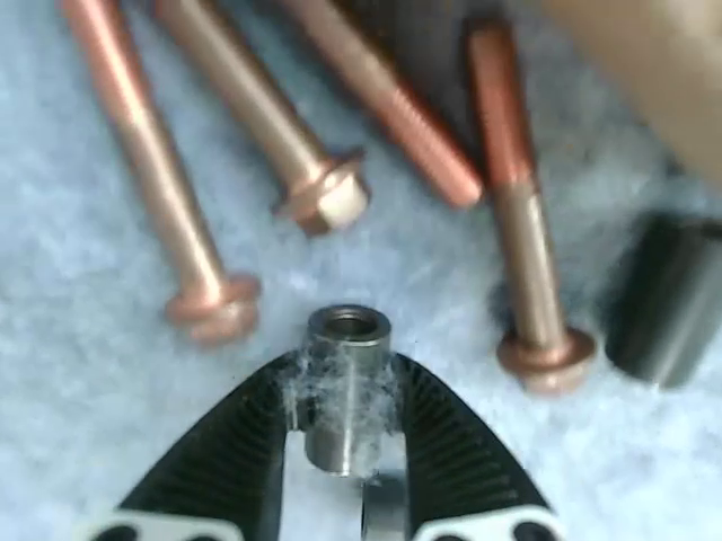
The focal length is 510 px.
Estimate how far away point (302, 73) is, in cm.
9.0
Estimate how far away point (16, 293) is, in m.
0.112
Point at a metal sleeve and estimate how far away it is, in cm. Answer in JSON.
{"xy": [346, 337], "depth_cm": 10.0}
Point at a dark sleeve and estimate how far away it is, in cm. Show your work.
Pixel: (667, 299)
Edge pixels: (643, 380), (697, 216)
Size in the image = √((697 - 643)² + (380 - 216)²) = 173 px
Real size ≈ 3.4 cm
Depth = focal length · real size / size in the image = 510 · 3.4 / 173 = 10.0 cm
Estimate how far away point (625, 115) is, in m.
0.092
